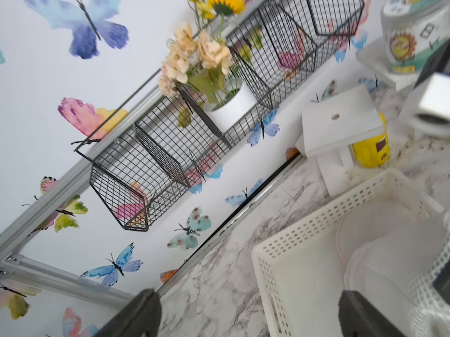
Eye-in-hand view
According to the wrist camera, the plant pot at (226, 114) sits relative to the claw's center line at 6 mm up.
